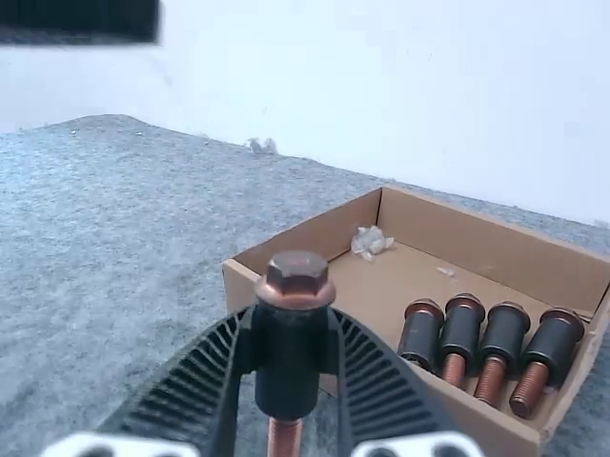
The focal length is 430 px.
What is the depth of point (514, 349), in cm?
20.8
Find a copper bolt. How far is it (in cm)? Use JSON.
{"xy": [296, 279], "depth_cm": 11.1}
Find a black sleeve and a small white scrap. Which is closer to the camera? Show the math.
Black sleeve: pixel (287, 367), depth: about 11.6 cm
Small white scrap: pixel (370, 241), depth: about 31.7 cm
Comparison: 11.6 < 31.7
Closer: black sleeve
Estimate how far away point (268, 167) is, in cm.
49.4
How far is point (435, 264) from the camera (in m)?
0.310
